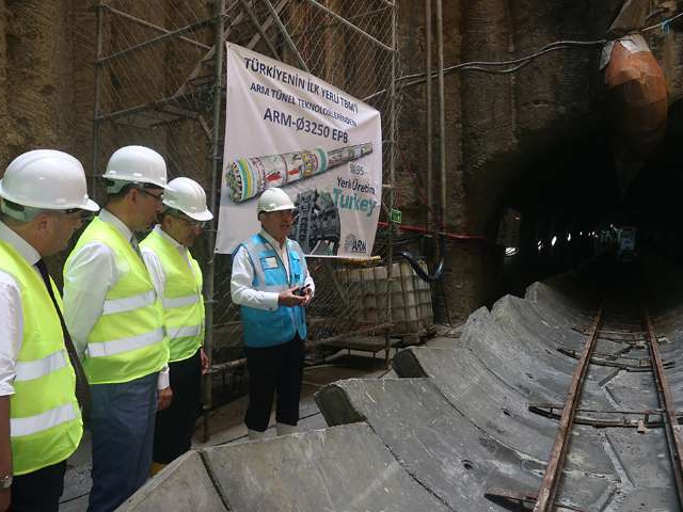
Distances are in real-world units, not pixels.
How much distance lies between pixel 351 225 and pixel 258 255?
2.38m

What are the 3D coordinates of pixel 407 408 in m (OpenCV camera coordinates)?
(0.46, 1.08, 3.78)

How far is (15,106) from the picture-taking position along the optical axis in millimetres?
3904

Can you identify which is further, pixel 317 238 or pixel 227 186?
pixel 317 238

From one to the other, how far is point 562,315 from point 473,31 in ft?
18.5

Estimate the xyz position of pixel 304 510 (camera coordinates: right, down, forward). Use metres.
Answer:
(-0.17, 1.17, 2.45)

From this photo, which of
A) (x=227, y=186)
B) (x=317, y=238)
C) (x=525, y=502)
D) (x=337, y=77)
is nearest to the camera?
(x=525, y=502)

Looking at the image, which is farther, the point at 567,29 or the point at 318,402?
the point at 567,29

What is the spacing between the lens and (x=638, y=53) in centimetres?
858

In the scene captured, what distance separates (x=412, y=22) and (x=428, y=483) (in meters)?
9.34

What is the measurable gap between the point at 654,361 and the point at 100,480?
638 centimetres

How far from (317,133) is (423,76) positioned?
18.6ft

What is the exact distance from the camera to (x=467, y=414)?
14.4ft

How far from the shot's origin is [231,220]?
158 inches

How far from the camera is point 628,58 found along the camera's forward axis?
8.57m

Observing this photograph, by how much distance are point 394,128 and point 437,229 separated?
3006 mm

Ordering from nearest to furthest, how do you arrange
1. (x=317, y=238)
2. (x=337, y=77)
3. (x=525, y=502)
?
1. (x=525, y=502)
2. (x=317, y=238)
3. (x=337, y=77)

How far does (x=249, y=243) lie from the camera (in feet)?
11.5

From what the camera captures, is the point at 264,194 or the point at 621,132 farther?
the point at 621,132

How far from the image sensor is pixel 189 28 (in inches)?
160

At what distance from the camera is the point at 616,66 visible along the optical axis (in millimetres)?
8649

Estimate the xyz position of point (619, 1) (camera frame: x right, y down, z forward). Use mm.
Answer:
(4780, -4376, 9188)

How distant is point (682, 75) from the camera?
8.87m
